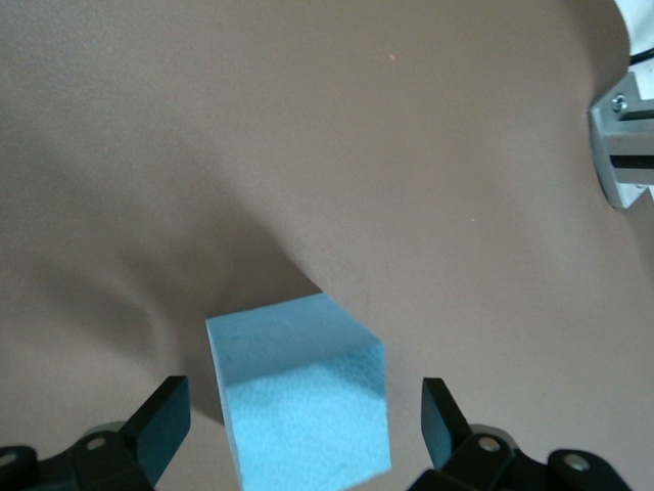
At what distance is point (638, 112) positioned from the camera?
9.52 inches

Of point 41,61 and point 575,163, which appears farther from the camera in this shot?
point 575,163

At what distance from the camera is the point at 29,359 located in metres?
0.155

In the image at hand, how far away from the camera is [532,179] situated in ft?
0.784

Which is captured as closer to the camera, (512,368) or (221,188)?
(221,188)

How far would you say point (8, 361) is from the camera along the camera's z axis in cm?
15.2

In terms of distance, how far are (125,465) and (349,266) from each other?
0.427 feet

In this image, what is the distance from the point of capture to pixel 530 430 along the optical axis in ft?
0.954

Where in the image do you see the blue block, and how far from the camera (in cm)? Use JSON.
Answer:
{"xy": [301, 393], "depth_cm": 13.4}

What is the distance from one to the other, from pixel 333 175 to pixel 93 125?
0.100m

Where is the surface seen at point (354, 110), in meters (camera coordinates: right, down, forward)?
(0.011, -0.065, 0.186)

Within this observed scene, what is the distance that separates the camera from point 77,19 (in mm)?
139

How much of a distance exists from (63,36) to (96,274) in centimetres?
8.7

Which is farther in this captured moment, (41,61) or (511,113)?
(511,113)

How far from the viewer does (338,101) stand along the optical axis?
0.182 metres

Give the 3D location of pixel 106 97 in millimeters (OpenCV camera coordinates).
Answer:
(-84, -57, 147)

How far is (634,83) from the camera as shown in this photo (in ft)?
0.822

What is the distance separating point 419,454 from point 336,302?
12.6cm
